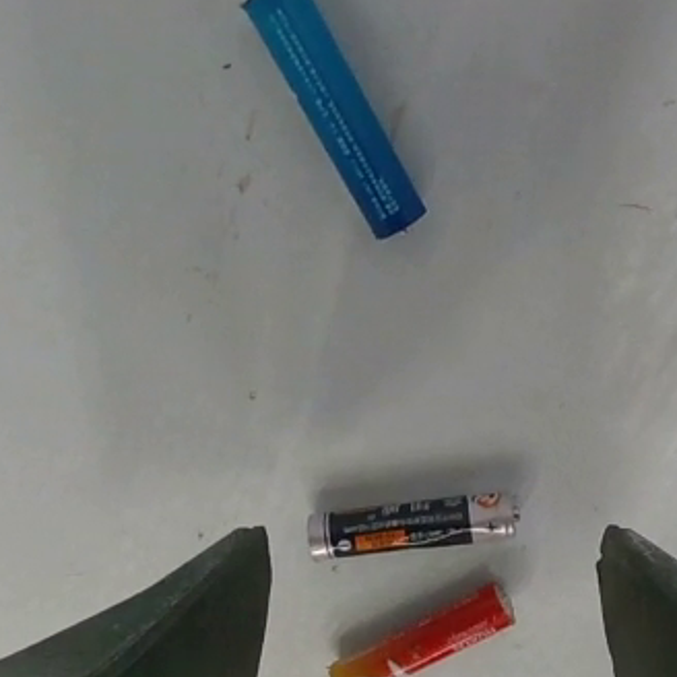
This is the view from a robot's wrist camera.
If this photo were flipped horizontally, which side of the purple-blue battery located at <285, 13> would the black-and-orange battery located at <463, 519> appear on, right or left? left
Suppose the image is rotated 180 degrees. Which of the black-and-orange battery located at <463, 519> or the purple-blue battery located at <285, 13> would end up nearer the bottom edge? the purple-blue battery
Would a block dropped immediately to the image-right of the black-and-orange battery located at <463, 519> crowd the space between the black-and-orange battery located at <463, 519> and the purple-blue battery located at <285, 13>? no
